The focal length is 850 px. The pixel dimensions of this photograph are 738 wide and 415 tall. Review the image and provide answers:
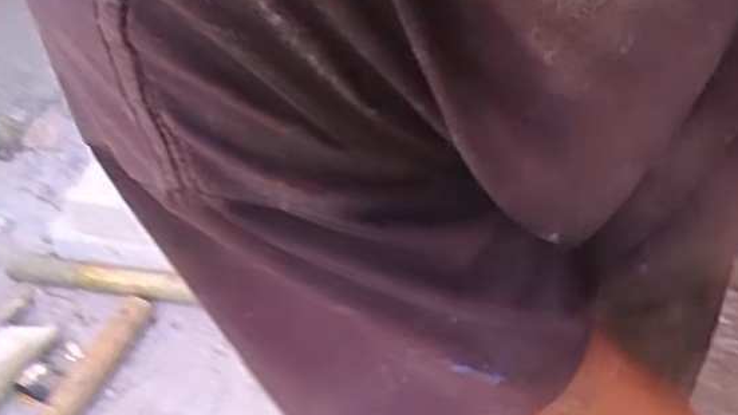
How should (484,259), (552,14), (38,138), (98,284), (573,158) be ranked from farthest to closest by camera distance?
(38,138) → (98,284) → (484,259) → (573,158) → (552,14)

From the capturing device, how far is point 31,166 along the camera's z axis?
1.830 meters

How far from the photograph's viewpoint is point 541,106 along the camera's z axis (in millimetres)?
244

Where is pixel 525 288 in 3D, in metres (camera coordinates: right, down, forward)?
(0.055, 0.028, 0.292)

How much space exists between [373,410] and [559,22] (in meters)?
0.185

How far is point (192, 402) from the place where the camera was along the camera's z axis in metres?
1.443

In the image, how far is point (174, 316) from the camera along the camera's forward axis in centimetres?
156.6

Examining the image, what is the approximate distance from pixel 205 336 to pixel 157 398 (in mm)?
130

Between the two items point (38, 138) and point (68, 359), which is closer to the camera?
point (68, 359)

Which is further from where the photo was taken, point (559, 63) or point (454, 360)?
point (454, 360)

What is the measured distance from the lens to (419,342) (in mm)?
295

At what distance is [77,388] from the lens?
1461mm

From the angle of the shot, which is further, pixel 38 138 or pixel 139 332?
pixel 38 138

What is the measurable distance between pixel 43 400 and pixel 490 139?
4.429ft

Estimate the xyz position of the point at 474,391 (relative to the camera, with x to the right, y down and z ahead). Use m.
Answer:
(0.040, 0.069, 0.315)

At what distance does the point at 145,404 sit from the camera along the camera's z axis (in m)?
1.445

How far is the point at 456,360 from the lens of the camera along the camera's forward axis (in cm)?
30.3

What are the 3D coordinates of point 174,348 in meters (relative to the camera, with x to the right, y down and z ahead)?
(-0.337, 0.246, 1.506)

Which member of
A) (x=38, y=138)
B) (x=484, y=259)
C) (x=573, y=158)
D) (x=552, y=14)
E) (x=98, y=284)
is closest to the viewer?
(x=552, y=14)

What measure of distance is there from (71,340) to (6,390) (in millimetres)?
128

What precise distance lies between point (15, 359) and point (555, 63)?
1.430 metres

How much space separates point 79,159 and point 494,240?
1.779m

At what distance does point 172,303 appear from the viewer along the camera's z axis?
160.0 cm
